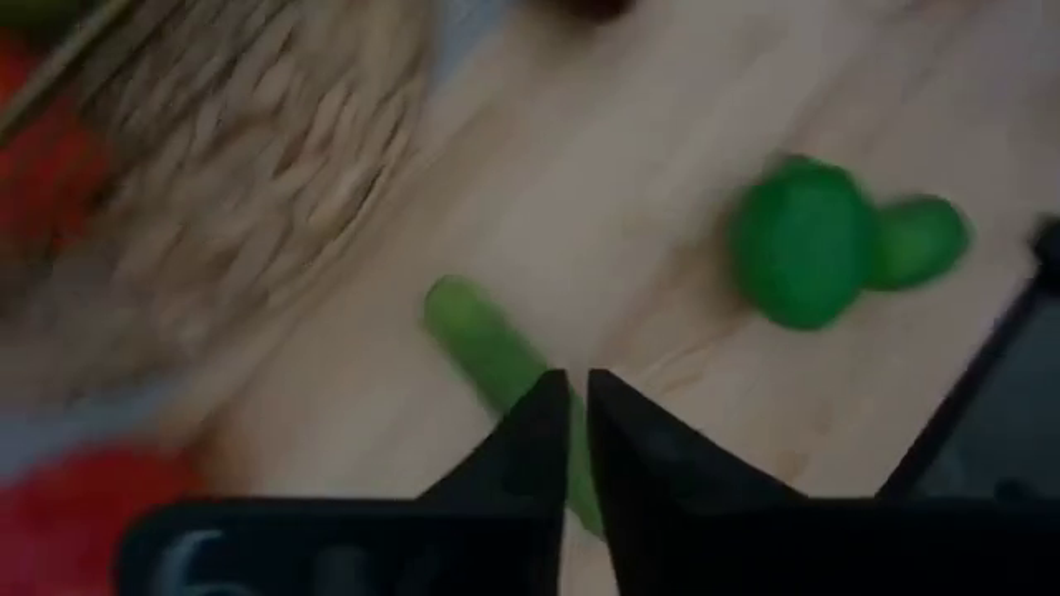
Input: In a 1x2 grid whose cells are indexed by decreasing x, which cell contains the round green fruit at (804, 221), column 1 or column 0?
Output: column 0
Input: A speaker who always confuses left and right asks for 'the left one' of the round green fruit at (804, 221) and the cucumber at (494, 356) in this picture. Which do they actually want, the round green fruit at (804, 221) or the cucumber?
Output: the round green fruit
